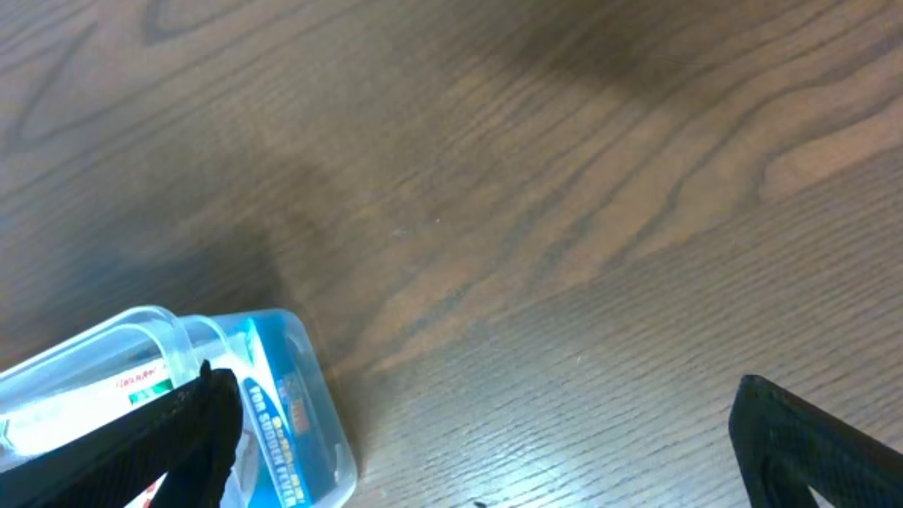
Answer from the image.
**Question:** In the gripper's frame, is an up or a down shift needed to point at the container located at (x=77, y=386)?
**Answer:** down

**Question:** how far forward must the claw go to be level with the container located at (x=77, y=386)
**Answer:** 9.8 cm

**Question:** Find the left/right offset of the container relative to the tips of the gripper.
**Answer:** 18.3 cm left

